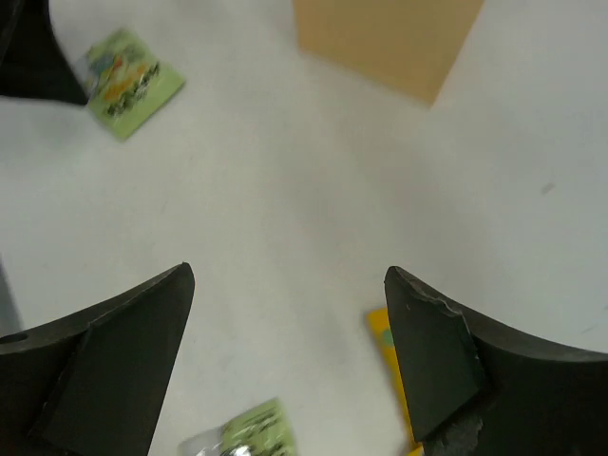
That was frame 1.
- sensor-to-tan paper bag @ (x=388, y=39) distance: 11.6 inches
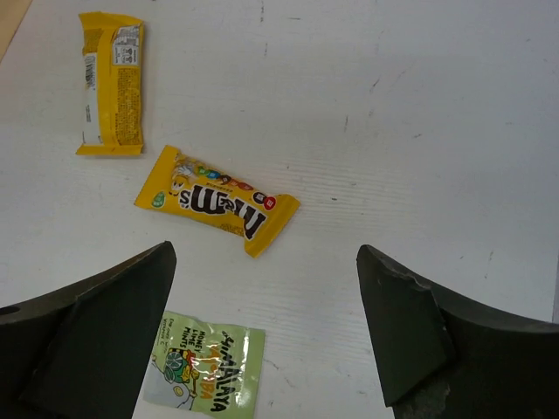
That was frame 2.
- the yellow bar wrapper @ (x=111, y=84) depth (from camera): 12.5 inches
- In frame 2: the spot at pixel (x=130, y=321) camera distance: 4.2 inches
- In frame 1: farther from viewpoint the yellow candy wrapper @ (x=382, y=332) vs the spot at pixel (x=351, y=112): the spot at pixel (x=351, y=112)
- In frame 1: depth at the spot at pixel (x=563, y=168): 14.3 inches
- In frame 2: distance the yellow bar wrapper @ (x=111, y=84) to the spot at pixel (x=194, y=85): 3.0 inches
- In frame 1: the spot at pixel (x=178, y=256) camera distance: 13.7 inches
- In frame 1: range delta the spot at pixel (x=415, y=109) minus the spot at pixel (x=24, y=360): 12.6 inches
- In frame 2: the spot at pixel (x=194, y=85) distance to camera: 12.9 inches
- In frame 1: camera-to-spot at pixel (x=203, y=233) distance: 13.9 inches
